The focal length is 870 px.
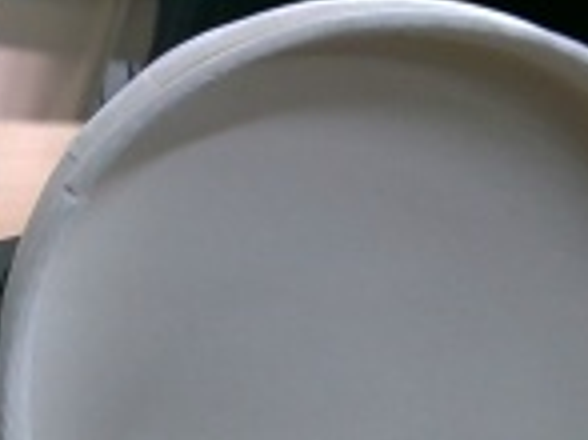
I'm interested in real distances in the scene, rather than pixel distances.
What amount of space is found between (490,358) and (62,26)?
1.99 meters

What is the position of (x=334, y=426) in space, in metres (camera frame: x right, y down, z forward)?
(0.004, 0.019, 0.081)

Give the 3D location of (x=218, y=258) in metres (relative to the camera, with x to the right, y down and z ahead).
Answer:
(-0.007, 0.004, 0.080)

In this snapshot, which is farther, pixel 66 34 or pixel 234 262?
pixel 66 34

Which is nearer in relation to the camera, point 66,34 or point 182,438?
point 182,438

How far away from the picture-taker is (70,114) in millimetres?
2092

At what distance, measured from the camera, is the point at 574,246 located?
81 millimetres

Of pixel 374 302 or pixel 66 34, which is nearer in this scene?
pixel 374 302

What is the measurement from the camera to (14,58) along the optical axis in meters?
2.09

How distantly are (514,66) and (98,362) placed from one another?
0.04 meters

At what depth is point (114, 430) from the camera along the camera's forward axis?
0.08m

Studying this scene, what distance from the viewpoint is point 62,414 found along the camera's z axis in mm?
78

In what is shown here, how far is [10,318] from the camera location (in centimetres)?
7.5

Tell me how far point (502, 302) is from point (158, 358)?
1.27 inches

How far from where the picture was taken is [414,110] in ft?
0.26

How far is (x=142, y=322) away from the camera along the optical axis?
7.9 cm

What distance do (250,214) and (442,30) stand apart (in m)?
0.02

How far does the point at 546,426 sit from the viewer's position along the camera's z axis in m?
0.08

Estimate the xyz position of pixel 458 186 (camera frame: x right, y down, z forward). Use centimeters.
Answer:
(1.5, -0.3, 8.1)
